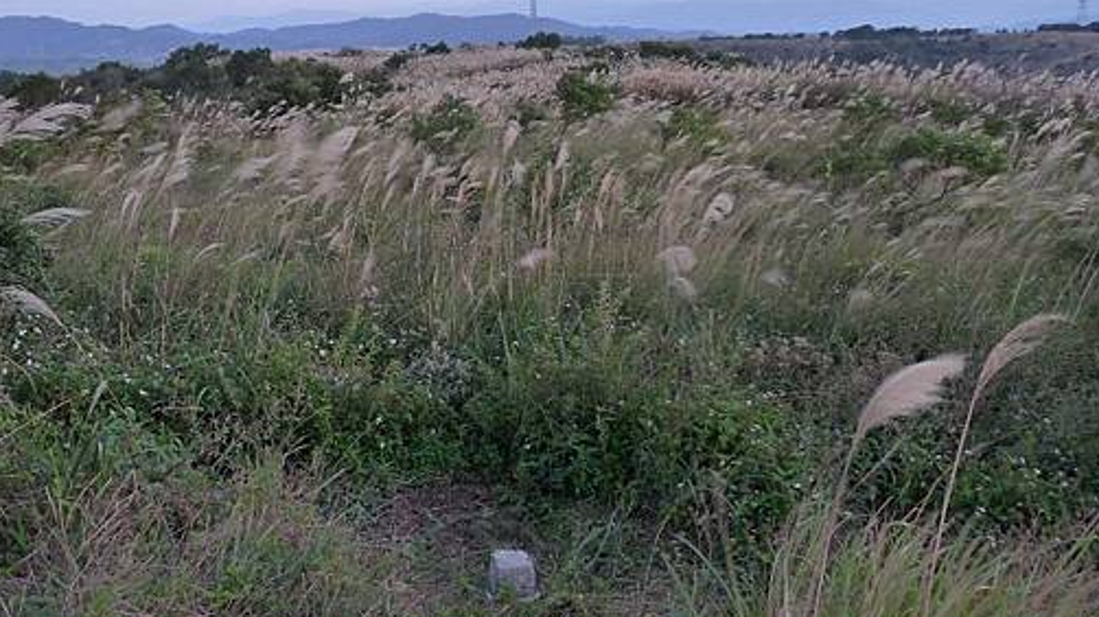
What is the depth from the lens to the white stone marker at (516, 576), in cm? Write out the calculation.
Opposite edges: (513, 548), (513, 597)
True span across the view ≈ 15.0 cm
Apparent span = 597 − 548 = 49 px
Focal length ≈ 1030 px
Depth = focal length × true span / apparent span = 1030 × 15.0 / 49 = 315.3 cm
